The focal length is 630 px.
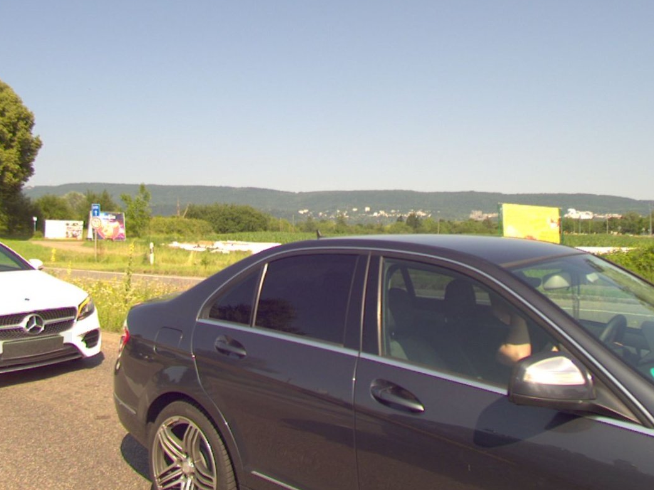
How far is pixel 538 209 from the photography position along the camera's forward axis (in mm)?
25816

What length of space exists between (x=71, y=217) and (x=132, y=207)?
25.9ft

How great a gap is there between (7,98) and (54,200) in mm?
17804

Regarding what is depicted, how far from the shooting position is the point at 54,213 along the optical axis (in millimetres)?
69923

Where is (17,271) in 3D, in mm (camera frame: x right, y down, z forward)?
(-3485, 282, 6898)

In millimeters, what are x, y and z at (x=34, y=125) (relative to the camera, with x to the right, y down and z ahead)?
(-27088, -10823, 56054)

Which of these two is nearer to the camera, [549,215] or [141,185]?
[549,215]

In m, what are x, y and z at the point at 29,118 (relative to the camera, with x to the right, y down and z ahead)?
(-27.08, -11.24, 55.18)

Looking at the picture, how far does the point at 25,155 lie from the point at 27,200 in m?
12.6

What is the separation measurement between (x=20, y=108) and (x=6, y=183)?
702 cm

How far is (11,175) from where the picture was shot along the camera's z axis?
2137 inches

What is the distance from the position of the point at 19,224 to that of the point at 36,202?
12.3 feet

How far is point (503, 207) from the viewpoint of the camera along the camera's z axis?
24988 mm

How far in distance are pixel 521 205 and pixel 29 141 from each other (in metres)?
46.9

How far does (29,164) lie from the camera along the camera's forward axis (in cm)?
5619

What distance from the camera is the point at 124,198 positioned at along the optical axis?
2659 inches

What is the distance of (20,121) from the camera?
54.5 metres

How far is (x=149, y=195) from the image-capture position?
7085cm

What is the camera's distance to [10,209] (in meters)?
66.0
